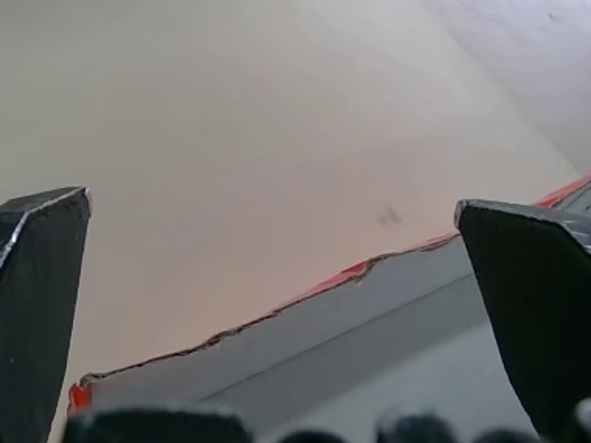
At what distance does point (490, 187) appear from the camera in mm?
297

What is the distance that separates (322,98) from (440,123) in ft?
0.20

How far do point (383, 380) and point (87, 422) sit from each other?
19.7 cm

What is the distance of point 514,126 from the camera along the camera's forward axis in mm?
322

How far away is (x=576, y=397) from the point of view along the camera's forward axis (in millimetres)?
77

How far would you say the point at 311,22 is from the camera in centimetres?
32.5

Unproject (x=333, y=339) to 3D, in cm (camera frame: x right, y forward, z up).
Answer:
(1.4, 23.9, -4.5)

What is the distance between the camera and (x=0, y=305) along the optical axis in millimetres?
63

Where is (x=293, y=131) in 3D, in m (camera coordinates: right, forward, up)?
(-0.001, 0.285, 0.042)

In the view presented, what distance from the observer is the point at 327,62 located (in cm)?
31.3

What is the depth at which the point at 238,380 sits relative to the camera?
21.6cm

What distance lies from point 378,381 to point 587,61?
9.49 inches

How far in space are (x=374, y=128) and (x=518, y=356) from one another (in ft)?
0.71

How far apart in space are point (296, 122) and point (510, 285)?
20.6 centimetres

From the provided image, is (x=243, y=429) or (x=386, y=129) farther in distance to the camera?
(x=386, y=129)

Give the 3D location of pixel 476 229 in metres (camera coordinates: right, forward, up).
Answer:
(0.029, 0.103, -0.001)

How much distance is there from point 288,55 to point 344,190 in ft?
0.27

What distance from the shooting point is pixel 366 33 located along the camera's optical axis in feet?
1.09

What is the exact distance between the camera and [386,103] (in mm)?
309
